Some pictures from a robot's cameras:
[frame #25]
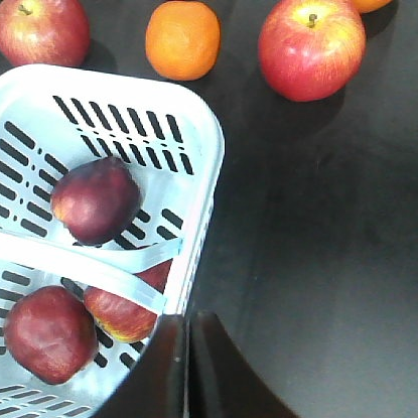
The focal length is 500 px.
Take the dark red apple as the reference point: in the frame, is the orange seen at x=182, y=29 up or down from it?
up
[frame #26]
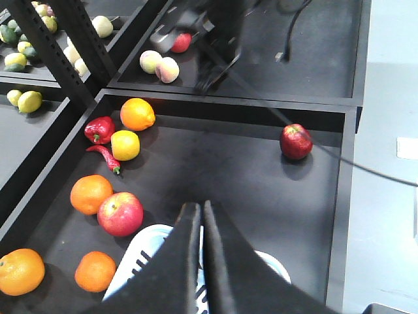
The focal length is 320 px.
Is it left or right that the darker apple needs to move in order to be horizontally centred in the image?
left
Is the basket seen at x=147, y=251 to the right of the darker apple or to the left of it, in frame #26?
left
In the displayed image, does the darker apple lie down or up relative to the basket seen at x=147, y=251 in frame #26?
up
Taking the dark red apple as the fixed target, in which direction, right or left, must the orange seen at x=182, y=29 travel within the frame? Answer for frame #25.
left
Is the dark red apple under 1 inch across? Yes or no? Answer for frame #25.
no
